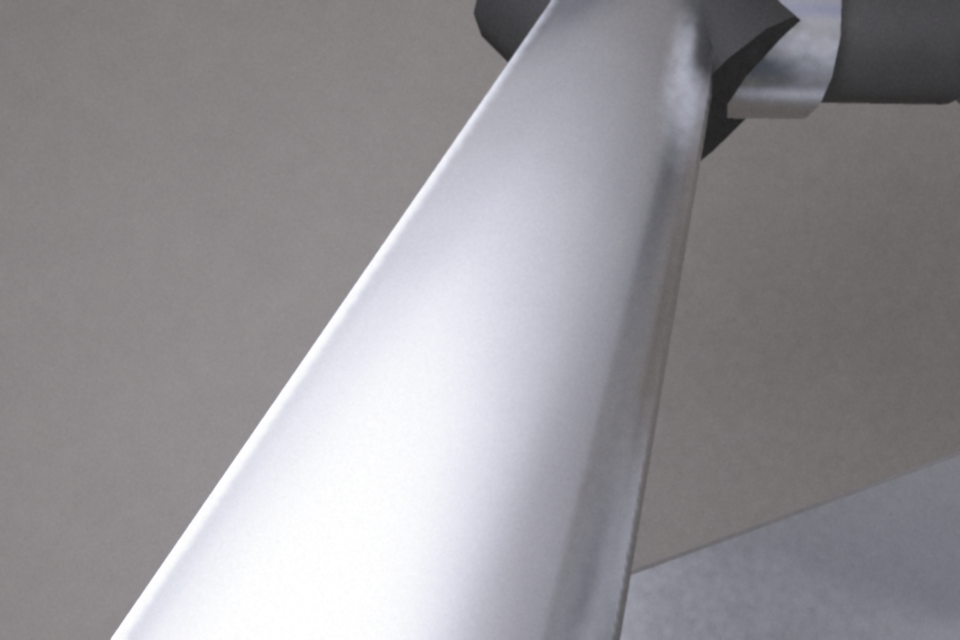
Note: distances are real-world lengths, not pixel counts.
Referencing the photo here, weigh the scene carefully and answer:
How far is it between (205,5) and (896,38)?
1.063 m

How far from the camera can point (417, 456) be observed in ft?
0.457

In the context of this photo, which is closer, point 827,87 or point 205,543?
point 205,543

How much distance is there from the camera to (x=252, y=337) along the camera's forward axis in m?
1.132

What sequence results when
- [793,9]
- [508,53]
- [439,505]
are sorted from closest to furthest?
[439,505] < [793,9] < [508,53]

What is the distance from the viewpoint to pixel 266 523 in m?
0.131

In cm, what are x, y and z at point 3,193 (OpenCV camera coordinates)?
(-55.1, -14.6, 119.0)

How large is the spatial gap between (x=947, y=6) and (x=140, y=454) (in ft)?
3.001

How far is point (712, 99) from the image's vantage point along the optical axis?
38.0 cm

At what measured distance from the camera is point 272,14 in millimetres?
1280

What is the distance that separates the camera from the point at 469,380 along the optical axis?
15.5 cm

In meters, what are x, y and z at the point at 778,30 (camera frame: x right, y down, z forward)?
(0.108, -0.104, 0.371)

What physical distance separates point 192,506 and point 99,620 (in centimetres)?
14.0

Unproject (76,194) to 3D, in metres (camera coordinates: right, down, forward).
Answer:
(-0.466, -0.145, 1.190)

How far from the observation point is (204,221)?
1.180 m

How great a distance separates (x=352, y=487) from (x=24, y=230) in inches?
45.77

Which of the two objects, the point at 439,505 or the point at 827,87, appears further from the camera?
the point at 827,87

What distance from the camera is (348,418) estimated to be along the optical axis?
0.147 meters

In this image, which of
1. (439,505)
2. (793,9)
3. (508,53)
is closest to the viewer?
(439,505)

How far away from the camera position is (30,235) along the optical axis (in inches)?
46.12

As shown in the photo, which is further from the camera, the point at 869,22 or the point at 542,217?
the point at 869,22
